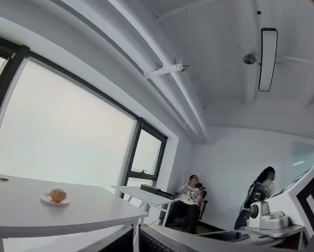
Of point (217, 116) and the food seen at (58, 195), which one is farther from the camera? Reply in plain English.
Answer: Measured from the camera, the farther of the food seen at (58, 195) and point (217, 116) is point (217, 116).
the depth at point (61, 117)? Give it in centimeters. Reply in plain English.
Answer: The distance between the lens and point (61, 117) is 108.7cm.
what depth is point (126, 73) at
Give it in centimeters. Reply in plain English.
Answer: Point (126, 73) lies at roughly 139.5cm from the camera.
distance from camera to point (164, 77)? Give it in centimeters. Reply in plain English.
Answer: From where the picture was taken, point (164, 77) is about 143.7cm away.
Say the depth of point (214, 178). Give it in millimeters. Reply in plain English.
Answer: Relative to the camera, point (214, 178) sits at a depth of 2798mm.
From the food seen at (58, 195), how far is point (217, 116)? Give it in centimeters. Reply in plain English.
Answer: Straight-line distance, the food seen at (58, 195) to point (217, 116): 362.8cm.
